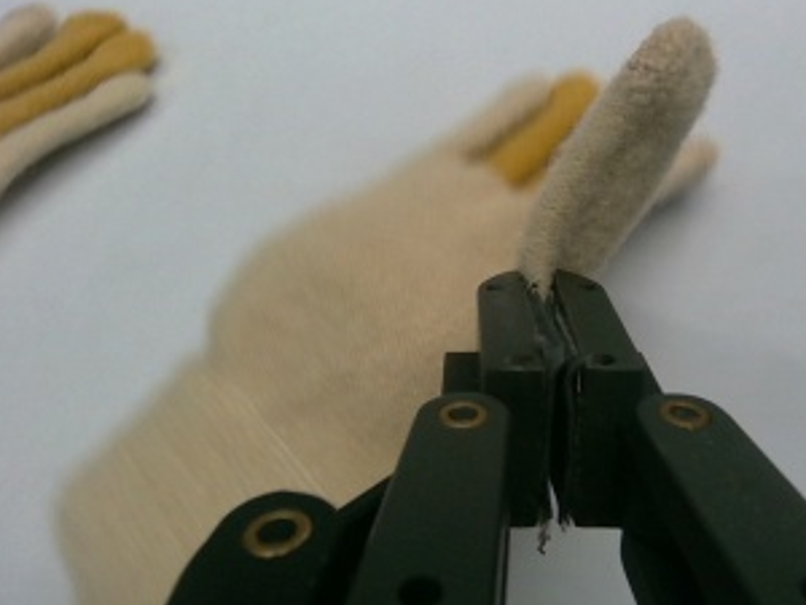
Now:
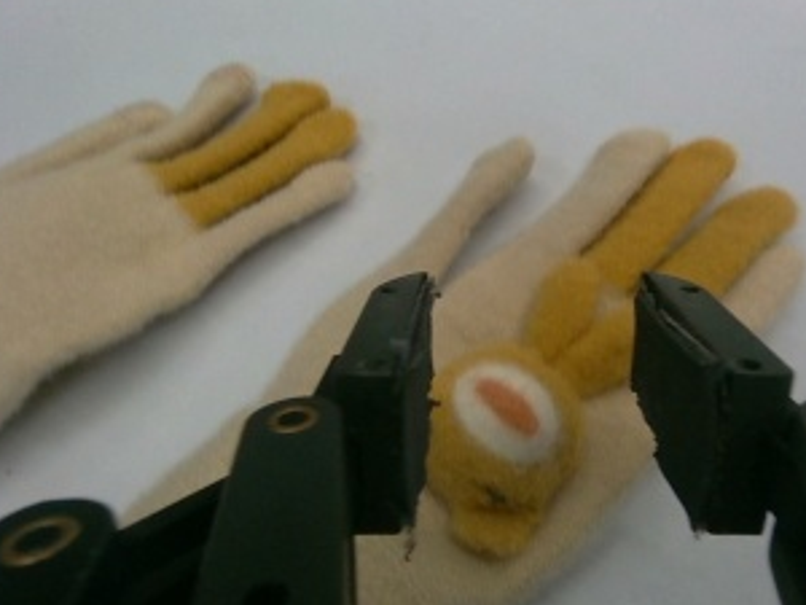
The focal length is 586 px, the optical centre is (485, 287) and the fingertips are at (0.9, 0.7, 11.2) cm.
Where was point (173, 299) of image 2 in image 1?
out of view
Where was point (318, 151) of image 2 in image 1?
[115, 68]
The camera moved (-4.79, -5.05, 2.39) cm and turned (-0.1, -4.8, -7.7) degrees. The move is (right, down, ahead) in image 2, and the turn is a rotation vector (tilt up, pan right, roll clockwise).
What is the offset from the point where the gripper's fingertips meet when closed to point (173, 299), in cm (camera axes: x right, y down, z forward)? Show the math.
Match in image 1: out of view, so can't triangulate
Depth by eye: about 16.6 cm
Right of the camera = (x - centre x) * depth / focal length = (173 - 485) * 16.6 / 586 = -8.8 cm
Down from the camera = (y - centre y) * depth / focal length = (299 - 287) * 16.6 / 586 = 0.3 cm
From the fingertips = (right, down, depth) - fingertips = (-8.8, 0.3, 16.6) - (0.9, 0.7, 11.2) = (-9.7, -0.4, 5.4) cm
Would the fingertips close on that exact spot? no
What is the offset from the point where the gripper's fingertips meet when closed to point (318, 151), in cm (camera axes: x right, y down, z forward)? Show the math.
Match in image 1: (115, 68)
Lens distortion: small
Corrected for the turn = (115, 68) rotated by (0.1, 4.8, 7.7) degrees = (211, 34)
Shift in y = 34 - 151 = -117 px
Pixels from centre = 34 - 287 = -253 px
Depth = (focal length * move down - pixels from centre * move ahead) / shift = (586 * (-5.05) - (-253) * 2.39) / (-117) = (-2959.3 - (-604.67)) / (-117) = -2354.63 / (-117) = 20.1 cm
Right of the camera = (x - centre x) * depth / focal length = (318 - 485) * 20.1 / 586 = -5.7 cm
Down from the camera = (y - centre y) * depth / focal length = (151 - 287) * 20.1 / 586 = -4.7 cm
From the fingertips = (right, down, depth) - fingertips = (-5.7, -4.7, 20.1) - (0.9, 0.7, 11.2) = (-6.6, -5.4, 8.9) cm
Would the fingertips close on that exact spot? no
